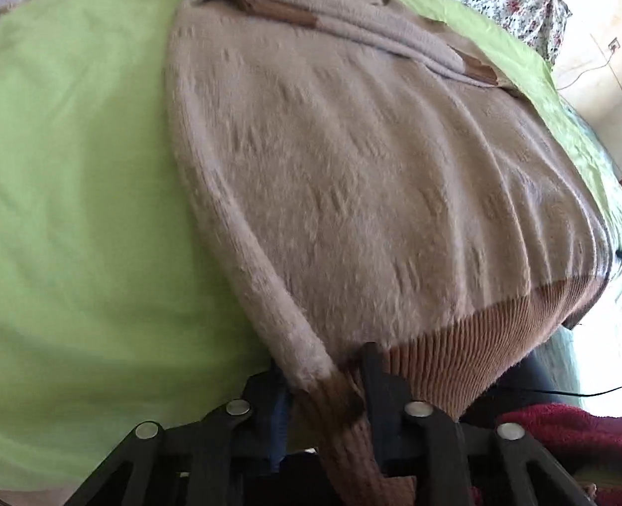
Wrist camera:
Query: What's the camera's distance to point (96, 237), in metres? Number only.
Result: 0.122
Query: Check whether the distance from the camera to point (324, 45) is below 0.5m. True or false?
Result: True
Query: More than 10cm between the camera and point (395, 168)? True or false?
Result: True
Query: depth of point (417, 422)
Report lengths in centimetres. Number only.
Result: 6.6
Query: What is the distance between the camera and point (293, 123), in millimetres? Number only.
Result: 188
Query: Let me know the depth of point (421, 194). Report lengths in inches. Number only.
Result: 7.4
